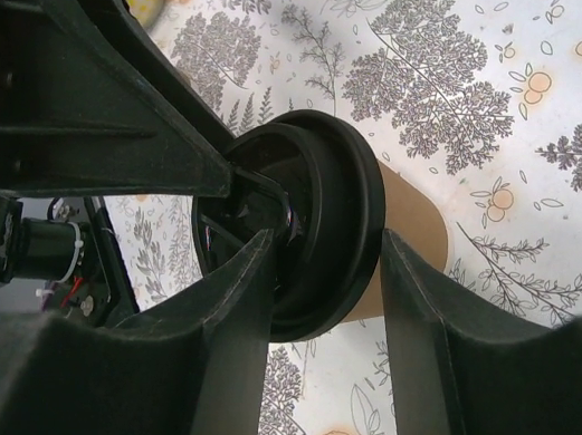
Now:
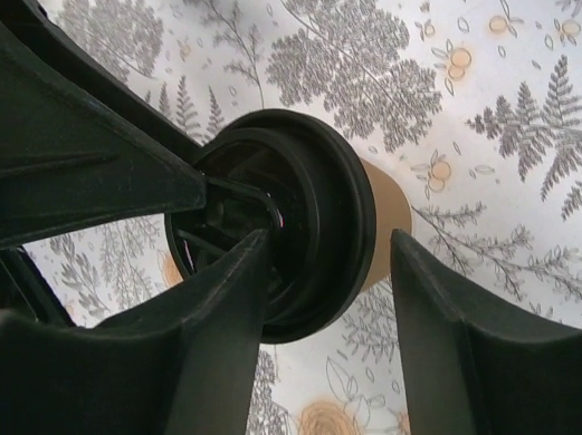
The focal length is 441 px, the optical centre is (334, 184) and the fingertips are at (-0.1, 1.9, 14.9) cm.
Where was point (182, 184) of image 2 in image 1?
[209, 170]
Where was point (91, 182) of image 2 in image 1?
[128, 154]
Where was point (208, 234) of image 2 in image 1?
[230, 224]
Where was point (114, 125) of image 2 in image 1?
[155, 104]
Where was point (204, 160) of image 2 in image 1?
[235, 150]
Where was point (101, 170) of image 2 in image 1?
[139, 144]
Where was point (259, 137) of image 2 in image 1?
[285, 132]
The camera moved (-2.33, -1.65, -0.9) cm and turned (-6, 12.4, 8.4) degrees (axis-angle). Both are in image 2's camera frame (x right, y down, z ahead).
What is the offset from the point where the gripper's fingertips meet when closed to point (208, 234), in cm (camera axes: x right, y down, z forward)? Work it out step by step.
Same point in image 1: (230, 224)
Lens distortion: small
Corrected for the turn = (230, 224) rotated by (6, -12.4, -8.4) degrees = (128, 202)
Disparity in x = 128 − 208 = -80 px
Pixels from centre = 128 − 334 = -206 px
Depth = (focal length × move right − pixels from centre × move ahead) / disparity = (441 × (-2.33) − (-206) × (-0.9)) / (-80) = (-1027.53 − 185.4) / (-80) = -1212.93 / (-80) = 15.2 cm
Right of the camera = (x − centre x) × depth / focal length = (208 − 334) × 15.2 / 441 = -4.3 cm
Down from the camera = (y − centre y) × depth / focal length = (234 − 184) × 15.2 / 441 = 1.7 cm
Offset = (right, down, depth) − fingertips = (-4.3, 1.7, 15.2) − (-0.1, 1.9, 14.9) = (-4.2, -0.2, 0.3) cm
Would closing now pinch that exact spot? maybe
